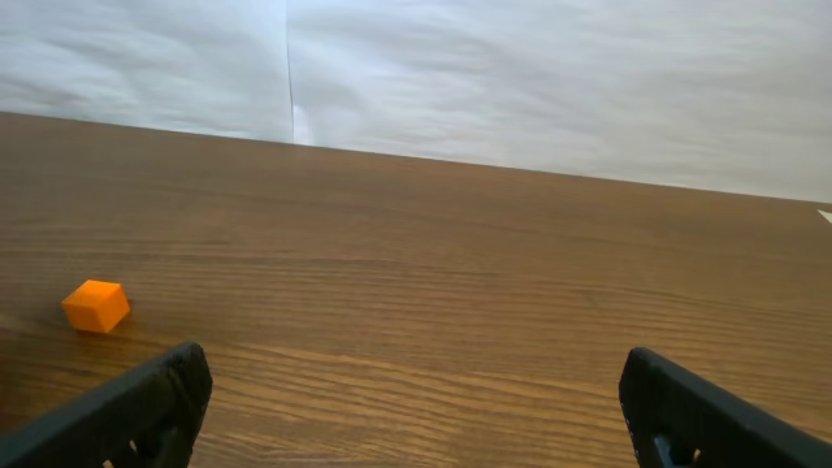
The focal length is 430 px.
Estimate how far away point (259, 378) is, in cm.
28.9
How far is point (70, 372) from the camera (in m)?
0.281
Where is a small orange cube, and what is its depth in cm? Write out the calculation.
Pixel: (96, 307)
Endpoints: (80, 286), (114, 327)
Size in the image = sqrt((114 - 80)^2 + (327 - 286)^2) = 53 px
Physical size ≈ 3.9 cm
Distance = focal length * physical size / size in the image = 430 * 3.9 / 53 = 31.6 cm
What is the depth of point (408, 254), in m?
0.430
